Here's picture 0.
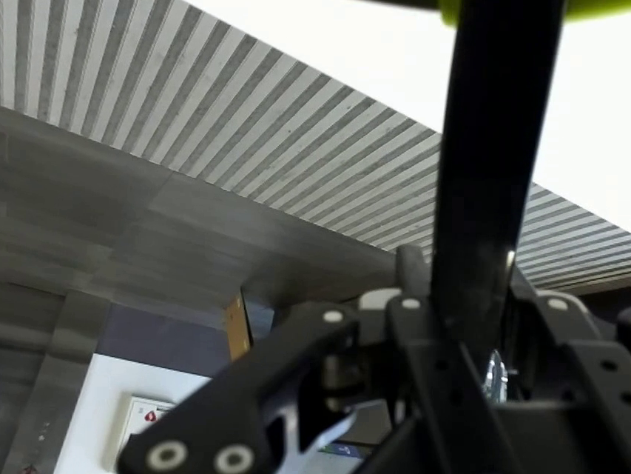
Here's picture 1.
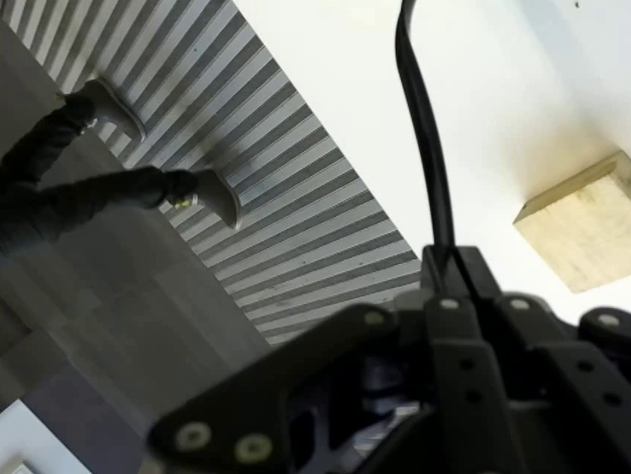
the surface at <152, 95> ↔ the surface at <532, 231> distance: 178.0 centimeters
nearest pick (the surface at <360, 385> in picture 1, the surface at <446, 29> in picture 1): the surface at <360, 385> in picture 1
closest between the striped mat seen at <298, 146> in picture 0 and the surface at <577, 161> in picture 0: the surface at <577, 161> in picture 0
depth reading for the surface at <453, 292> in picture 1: 13.4 centimeters
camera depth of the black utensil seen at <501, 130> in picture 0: 11.1 centimeters
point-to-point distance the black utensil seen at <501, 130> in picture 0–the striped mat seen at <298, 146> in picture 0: 181.6 centimeters
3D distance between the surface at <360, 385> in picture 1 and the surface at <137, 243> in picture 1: 271.2 centimeters
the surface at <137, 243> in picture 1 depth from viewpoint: 269.2 centimeters
